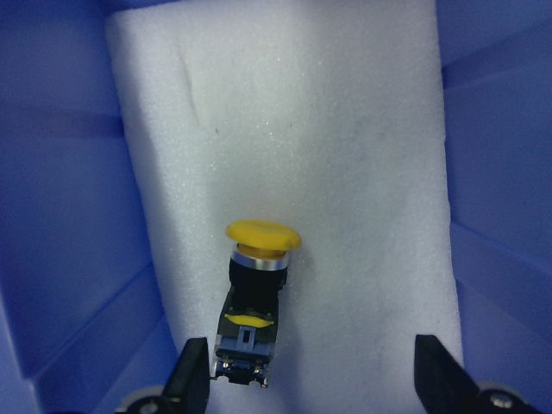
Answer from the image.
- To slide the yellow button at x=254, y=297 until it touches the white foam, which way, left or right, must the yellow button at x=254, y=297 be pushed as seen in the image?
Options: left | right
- right
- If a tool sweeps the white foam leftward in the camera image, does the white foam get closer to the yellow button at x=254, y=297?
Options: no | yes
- yes
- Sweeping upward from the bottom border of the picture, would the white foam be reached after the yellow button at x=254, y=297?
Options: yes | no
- yes
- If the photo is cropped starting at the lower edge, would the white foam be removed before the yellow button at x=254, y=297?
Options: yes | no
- no
